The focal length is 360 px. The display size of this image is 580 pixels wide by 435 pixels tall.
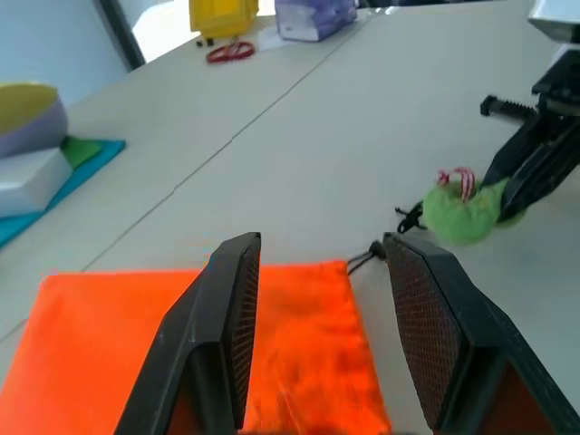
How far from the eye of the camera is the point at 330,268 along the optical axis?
219mm

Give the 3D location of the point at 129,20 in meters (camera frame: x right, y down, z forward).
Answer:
(-0.413, -0.511, 0.912)

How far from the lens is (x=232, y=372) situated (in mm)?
64

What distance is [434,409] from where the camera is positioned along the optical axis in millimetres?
70

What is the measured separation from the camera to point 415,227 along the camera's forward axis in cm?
23.8

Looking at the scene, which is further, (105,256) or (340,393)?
(105,256)

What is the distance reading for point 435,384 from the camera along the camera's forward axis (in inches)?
2.75

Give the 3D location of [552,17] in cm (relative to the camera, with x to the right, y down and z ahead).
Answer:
(12.7, -9.7, 17.1)

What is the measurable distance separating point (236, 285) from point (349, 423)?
0.109 m

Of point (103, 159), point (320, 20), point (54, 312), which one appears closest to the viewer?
point (54, 312)

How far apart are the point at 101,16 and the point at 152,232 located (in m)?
0.840

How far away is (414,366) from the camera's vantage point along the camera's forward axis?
0.265ft

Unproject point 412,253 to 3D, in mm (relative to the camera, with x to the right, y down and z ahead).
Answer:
(29, 8, 83)

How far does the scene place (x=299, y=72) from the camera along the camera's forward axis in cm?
49.8

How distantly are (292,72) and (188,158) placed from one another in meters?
0.217

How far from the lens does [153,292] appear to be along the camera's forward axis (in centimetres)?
22.7

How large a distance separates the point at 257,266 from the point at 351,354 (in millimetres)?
101

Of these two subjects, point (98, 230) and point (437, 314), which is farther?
point (98, 230)

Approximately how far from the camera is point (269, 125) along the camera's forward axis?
402 millimetres

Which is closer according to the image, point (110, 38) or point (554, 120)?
point (554, 120)

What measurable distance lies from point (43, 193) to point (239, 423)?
1.328ft

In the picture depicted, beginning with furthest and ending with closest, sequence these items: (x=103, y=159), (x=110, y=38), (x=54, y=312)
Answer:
1. (x=110, y=38)
2. (x=103, y=159)
3. (x=54, y=312)

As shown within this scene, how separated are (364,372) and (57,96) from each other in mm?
492
